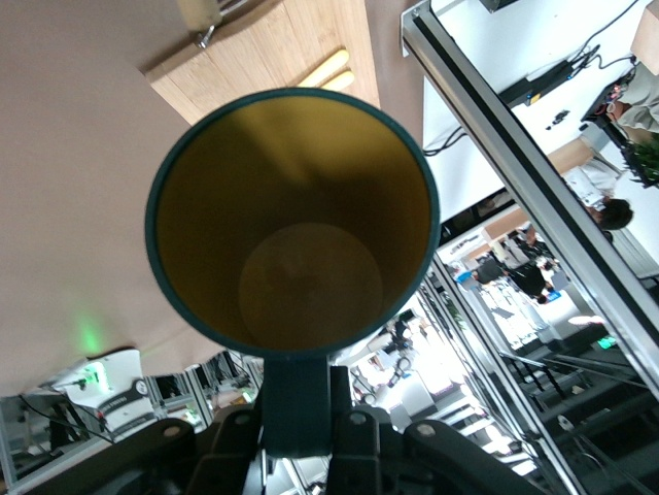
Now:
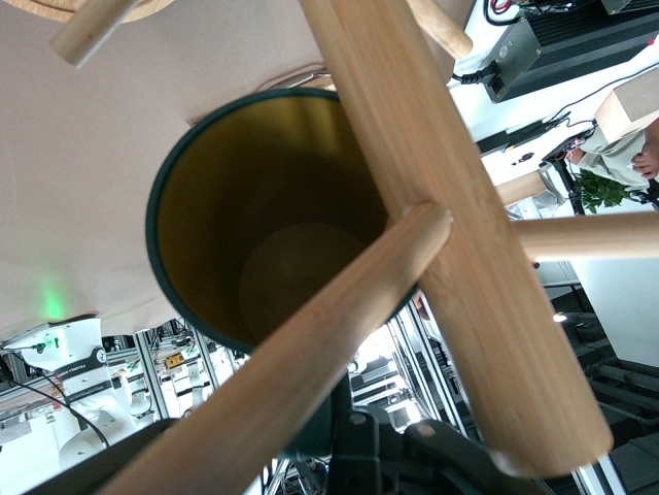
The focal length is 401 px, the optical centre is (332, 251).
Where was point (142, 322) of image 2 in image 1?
[189, 356]
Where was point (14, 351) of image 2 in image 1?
[60, 390]
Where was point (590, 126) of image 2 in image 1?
[629, 66]
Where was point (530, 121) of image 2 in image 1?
[553, 62]
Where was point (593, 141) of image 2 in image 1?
[637, 87]
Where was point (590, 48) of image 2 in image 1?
out of view
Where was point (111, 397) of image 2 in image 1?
hidden
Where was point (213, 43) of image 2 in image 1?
out of view
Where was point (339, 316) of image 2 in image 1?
moved
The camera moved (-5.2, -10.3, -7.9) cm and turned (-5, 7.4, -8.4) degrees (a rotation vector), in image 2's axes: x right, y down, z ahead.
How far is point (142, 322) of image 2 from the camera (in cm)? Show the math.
Match in image 1: (189, 356)
Lens distortion: small
With the camera's turn undone = (189, 356) rotated by (5, -7.4, 8.4) degrees = (118, 298)
Parallax in x = 118 − 142 = -24 px
Pixels from centre = 118 − 332 = -214 px
Depth = (focal length × move right − pixels from centre × move ahead) ÷ parallax = (401 × (-5.2) − (-214) × (-7.9)) ÷ (-24) = (-2085.2 − 1690.6) ÷ (-24) = -3775.8 ÷ (-24) = 157.3 cm
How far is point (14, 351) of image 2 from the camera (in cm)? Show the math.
Match in image 1: (60, 390)
Lens distortion: small
With the camera's turn undone = (60, 390) rotated by (5, -7.4, 8.4) degrees = (-33, 316)
Parallax in x = -33 − 14 = -47 px
Pixels from centre = -33 − 332 = -365 px
Depth = (focal length × move right − pixels from centre × move ahead) ÷ parallax = (401 × (-5.2) − (-365) × (-7.9)) ÷ (-47) = (-2085.2 − 2883.5) ÷ (-47) = -4968.7 ÷ (-47) = 105.7 cm
